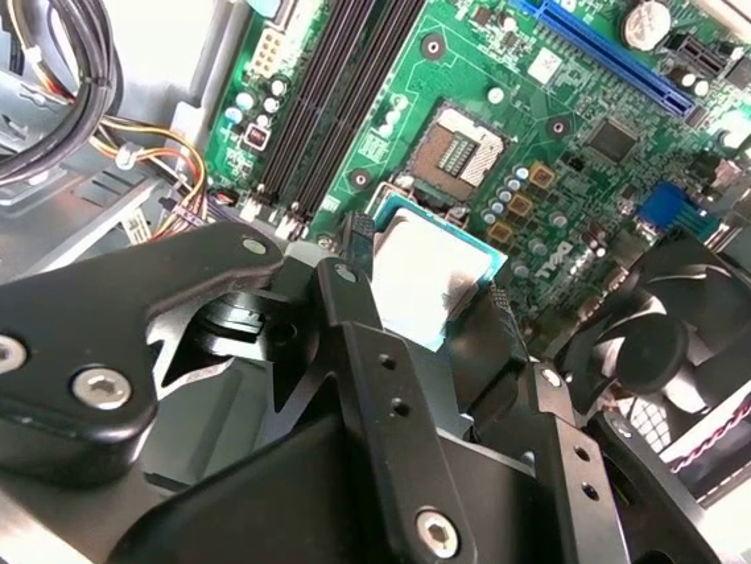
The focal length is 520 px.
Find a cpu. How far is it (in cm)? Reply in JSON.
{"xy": [426, 280], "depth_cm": 14.8}
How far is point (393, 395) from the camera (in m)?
0.082
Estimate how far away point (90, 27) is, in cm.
21.7
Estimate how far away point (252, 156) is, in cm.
27.7
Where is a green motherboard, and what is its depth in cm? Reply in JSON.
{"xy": [572, 198], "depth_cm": 28.5}
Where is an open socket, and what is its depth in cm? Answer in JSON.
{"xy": [461, 149], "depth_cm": 27.2}
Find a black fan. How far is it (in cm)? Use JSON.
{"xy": [684, 329], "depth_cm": 21.0}
